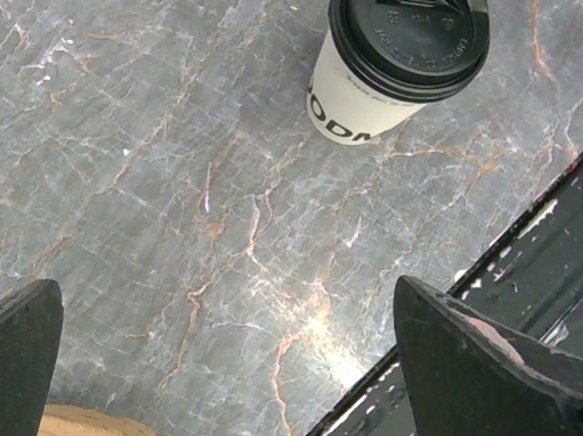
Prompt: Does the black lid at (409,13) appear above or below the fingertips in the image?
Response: above

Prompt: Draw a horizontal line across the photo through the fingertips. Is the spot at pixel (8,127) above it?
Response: yes

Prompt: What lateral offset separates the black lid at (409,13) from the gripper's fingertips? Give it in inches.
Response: 3.8 inches to the right

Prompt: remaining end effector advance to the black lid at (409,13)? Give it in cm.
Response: around 19.4 centimeters

